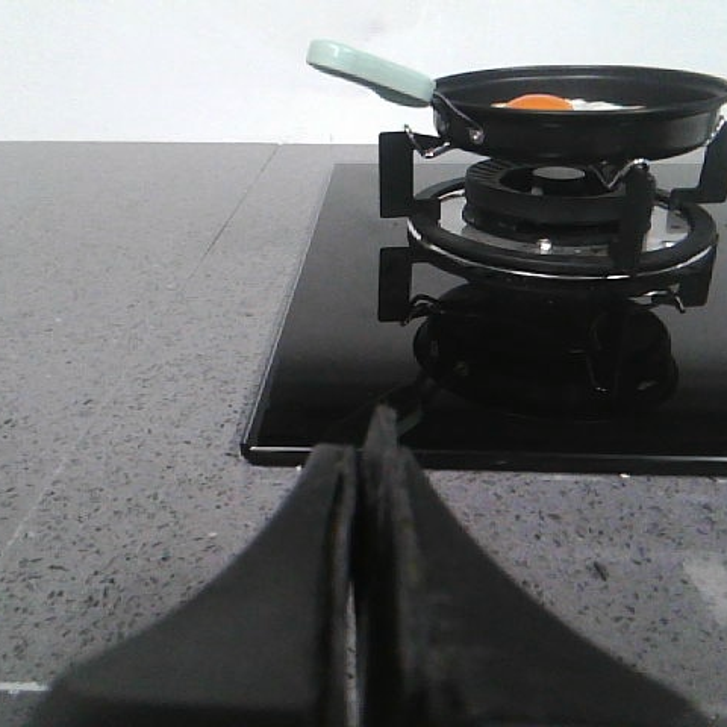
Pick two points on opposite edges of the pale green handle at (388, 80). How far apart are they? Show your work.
True size: about 6.2 cm
Opposite edges: (309, 50), (432, 97)
Size in pixels = sqrt((432 - 309)^2 + (97 - 50)^2) = 132 px
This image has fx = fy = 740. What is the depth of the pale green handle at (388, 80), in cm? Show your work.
Depth = focal length * true size / size in pixels = 740 * 6.2 / 132 = 34.8 cm
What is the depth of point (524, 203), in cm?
40.4
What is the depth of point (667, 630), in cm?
18.4
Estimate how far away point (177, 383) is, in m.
0.297
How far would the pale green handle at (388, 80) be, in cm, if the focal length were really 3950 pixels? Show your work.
Depth = focal length * true size / size in pixels = 3950 * 6.2 / 132 = 185.5 cm
